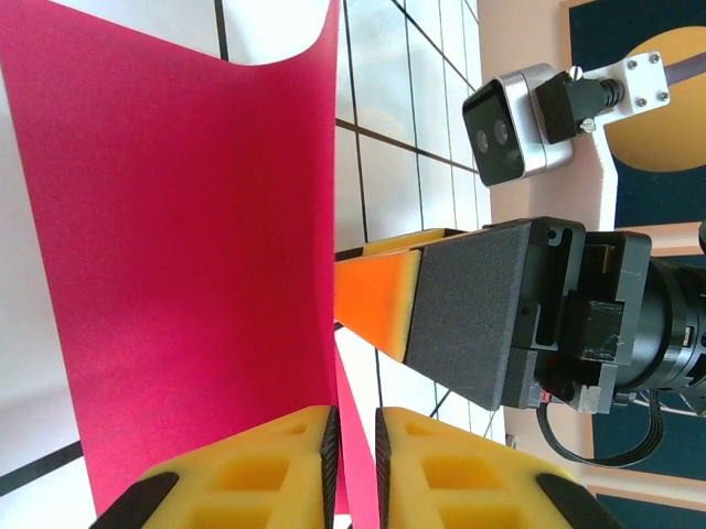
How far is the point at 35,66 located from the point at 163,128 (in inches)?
1.34

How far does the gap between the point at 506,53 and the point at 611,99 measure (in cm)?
55.3

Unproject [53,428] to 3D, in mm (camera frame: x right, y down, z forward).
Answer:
(-67, 36, 97)

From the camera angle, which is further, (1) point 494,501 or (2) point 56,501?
(2) point 56,501

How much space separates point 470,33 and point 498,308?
503 mm

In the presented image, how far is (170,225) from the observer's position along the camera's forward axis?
0.128 metres

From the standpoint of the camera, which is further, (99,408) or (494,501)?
(99,408)

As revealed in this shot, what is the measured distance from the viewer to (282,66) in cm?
16.1

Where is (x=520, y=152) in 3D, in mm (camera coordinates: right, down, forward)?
(66, -45, 170)

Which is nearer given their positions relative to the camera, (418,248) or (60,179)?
(60,179)

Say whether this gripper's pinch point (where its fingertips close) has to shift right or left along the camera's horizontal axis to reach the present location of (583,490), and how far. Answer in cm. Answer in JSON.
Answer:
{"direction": "right", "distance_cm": 3.1}

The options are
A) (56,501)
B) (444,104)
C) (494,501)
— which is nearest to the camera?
(494,501)

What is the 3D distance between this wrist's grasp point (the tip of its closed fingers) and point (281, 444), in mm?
25

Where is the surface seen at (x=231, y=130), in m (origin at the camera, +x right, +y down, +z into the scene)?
(-0.042, -0.047, 0.151)

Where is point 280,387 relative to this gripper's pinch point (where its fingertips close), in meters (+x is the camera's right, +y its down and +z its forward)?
(-0.028, 0.012, 0.073)

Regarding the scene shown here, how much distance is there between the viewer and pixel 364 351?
236 mm

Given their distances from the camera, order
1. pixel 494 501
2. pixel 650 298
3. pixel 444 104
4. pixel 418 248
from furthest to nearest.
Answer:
pixel 444 104, pixel 650 298, pixel 418 248, pixel 494 501

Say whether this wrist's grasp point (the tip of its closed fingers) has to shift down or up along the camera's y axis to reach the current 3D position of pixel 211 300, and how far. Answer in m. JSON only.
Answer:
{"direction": "up", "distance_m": 0.023}

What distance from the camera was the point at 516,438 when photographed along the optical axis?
26.83 inches

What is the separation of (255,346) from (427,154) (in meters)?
0.245

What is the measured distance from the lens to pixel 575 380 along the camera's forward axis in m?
0.145

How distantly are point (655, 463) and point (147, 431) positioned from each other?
28.47 inches

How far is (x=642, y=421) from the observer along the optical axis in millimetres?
607

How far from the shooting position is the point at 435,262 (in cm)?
13.2

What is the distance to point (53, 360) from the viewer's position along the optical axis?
0.322 feet

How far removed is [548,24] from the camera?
607mm

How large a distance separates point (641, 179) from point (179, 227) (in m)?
0.637
